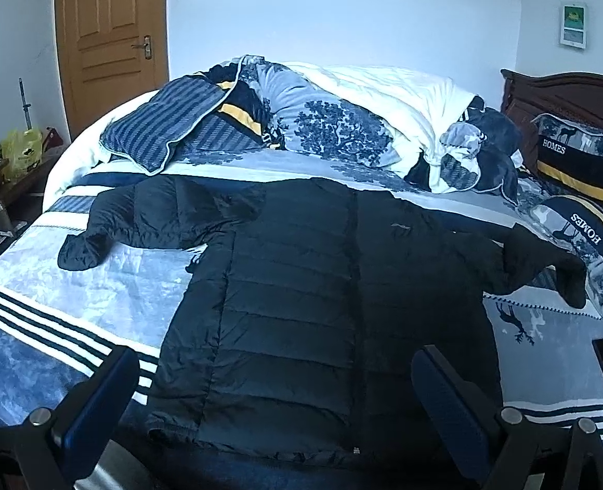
[INFO] shallower of the bed at <28, 340> and the spot at pixel <112, 34>: The bed at <28, 340>
[INFO] camera depth of the spot at pixel <428, 337>: 0.430 m
[INFO] farther from camera (the black quilted puffer jacket at <314, 308> vs the spot at pixel <245, 446>): The black quilted puffer jacket at <314, 308>
[INFO] more remote of the spot at pixel <368, 446> and the spot at pixel <527, 348>: The spot at pixel <527, 348>
[INFO] the spot at pixel <428, 337> distance from the bed at <28, 340>: 0.616 m
